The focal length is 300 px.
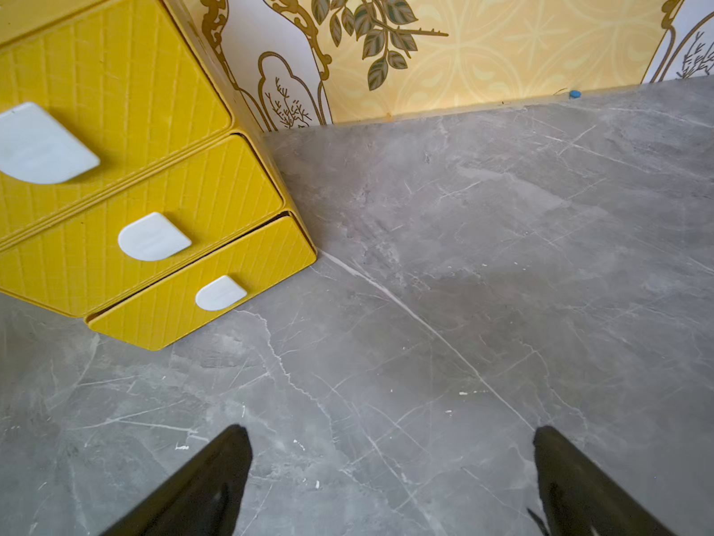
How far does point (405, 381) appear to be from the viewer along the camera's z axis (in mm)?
247

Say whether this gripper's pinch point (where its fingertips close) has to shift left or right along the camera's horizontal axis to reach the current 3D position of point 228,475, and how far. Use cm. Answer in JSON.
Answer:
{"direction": "left", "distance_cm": 4.5}

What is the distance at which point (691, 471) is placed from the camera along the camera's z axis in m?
0.18

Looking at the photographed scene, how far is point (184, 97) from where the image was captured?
0.603 feet

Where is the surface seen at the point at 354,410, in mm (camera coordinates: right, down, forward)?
(-1, 108, 246)

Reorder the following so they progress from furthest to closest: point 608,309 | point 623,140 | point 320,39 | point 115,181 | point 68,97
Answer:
point 320,39, point 623,140, point 608,309, point 115,181, point 68,97

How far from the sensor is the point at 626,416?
0.652 feet

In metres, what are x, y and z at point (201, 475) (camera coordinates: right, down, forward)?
(-0.038, 0.048, 0.078)

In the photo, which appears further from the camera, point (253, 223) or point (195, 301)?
point (195, 301)

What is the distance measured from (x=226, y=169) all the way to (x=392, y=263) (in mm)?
165

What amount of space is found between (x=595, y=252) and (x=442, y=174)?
0.17 metres

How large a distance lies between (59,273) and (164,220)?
7.9 centimetres

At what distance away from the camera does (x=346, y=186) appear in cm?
37.5

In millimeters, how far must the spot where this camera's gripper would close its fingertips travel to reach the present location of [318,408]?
174

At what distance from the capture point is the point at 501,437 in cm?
21.2

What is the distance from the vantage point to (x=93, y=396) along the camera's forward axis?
0.31 meters

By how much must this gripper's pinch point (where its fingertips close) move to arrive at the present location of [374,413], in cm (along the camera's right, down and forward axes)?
(0.6, 5.8, 14.7)

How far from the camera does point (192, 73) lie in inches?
6.98

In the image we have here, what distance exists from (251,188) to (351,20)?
0.873 ft

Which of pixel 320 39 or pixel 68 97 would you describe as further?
pixel 320 39

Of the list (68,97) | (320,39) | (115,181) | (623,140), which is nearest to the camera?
(68,97)

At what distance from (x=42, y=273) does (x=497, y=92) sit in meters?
0.50

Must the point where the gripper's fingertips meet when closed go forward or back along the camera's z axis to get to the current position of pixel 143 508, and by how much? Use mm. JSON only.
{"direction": "back", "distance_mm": 27}

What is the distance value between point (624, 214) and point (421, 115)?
0.896 ft

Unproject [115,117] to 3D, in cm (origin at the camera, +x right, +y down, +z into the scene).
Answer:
(-13.1, -7.7, 17.8)

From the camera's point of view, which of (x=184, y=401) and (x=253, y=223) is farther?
(x=184, y=401)

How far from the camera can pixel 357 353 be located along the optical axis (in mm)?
268
